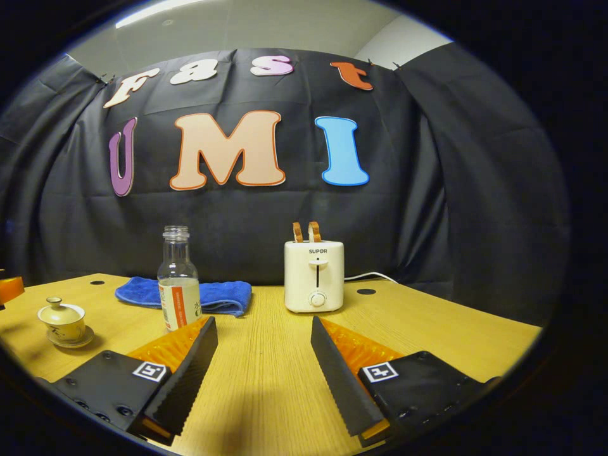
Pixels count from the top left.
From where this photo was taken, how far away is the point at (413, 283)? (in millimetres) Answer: It's 664 mm away.
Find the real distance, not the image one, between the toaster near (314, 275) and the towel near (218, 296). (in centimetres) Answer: roughly 21.4 cm
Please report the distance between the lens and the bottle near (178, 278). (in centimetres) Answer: Its depth is about 22.9 cm.
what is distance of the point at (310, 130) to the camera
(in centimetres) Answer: 60.9 cm from the camera.
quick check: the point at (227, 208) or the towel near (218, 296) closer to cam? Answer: The towel near (218, 296), it seems.
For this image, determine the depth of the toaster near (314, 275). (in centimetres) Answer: Its depth is about 38.0 cm.
